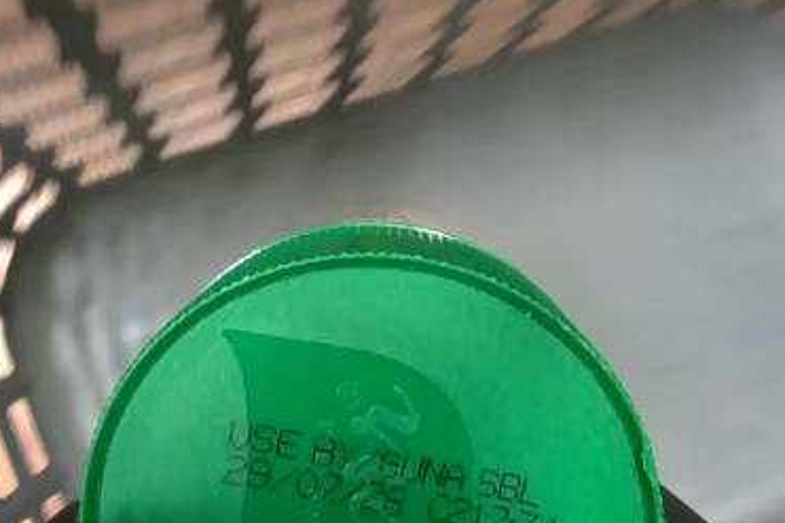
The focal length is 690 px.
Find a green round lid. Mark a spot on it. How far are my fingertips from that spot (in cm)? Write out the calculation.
Where the fingertips would meet: pixel (370, 514), depth ≈ 9.5 cm
Green round lid: pixel (373, 483), depth ≈ 7.5 cm
Forward = object depth − fingertip depth = 7.5 − 9.5 = -2.0 cm
Right of the fingertips ≈ 0.0 cm
Down from the fingertips ≈ -1.0 cm
Total distance = √(forward² + right² + down²) = √((-2.0)² + 0.0² + (-1.0)²) = 2.2 cm
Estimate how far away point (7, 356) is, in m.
0.237
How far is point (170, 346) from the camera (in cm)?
7.4
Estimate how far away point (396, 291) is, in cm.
7.3
